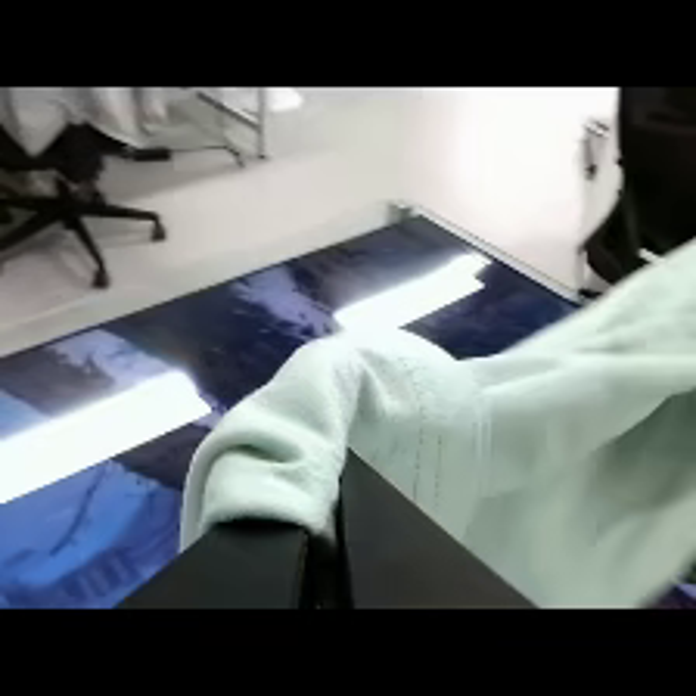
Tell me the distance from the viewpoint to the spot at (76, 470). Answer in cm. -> It's roughly 95 cm from the lens.
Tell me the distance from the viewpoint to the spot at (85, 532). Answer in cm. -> It's roughly 85 cm from the lens.
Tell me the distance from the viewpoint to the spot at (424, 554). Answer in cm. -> It's roughly 12 cm from the lens.
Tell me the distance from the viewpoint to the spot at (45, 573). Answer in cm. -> It's roughly 14 cm from the lens.
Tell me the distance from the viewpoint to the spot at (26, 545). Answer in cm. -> It's roughly 13 cm from the lens.
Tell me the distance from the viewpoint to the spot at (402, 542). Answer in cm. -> It's roughly 12 cm from the lens.
